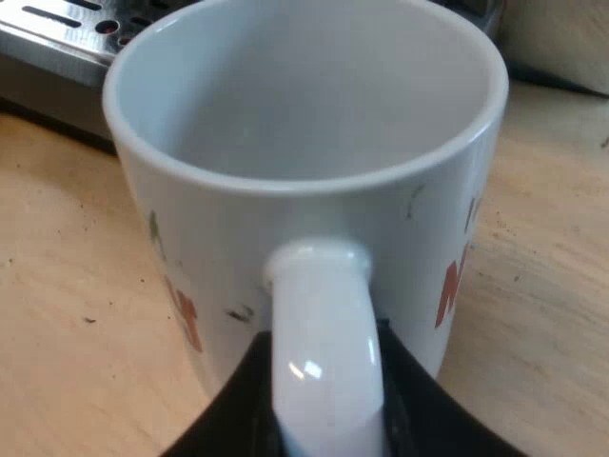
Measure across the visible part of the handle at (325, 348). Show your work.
Physical span ~ 1.6 cm
Edge pixels: (272, 352), (378, 346)
Apparent span = sqrt((378 - 272)**2 + (352 - 346)**2) = 106 px
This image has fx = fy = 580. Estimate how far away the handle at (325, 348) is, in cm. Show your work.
Distance from the camera = focal length * physical span / apparent span = 580 * 1.6 / 106 = 8.8 cm
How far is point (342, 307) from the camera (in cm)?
9.2
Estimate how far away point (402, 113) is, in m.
0.155
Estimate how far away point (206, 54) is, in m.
0.151
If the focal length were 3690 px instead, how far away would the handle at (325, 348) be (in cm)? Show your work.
Distance from the camera = focal length * physical span / apparent span = 3690 * 1.6 / 106 = 55.7 cm
